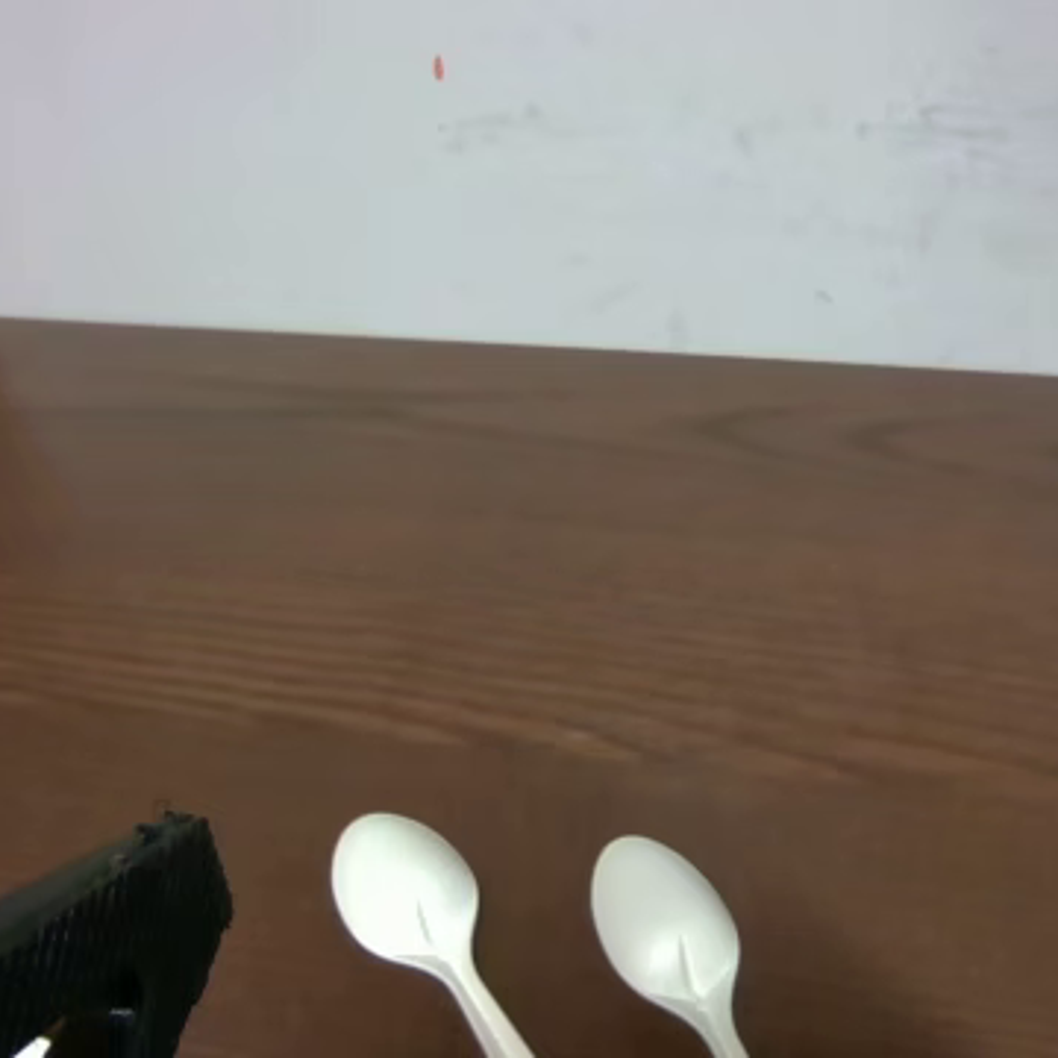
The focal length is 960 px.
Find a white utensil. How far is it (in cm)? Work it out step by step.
Location: (665, 927)
Edge pixels: (638, 989), (721, 906)
Size in pixels = √((721 − 638)² + (989 − 906)²) = 117 px
Physical size ≈ 3.3 cm
Depth = focal length × physical size ÷ size in pixels = 960 × 3.3 ÷ 117 = 27.1 cm
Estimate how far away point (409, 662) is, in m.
0.364
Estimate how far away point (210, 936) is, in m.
0.094
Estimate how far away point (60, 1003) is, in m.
0.072
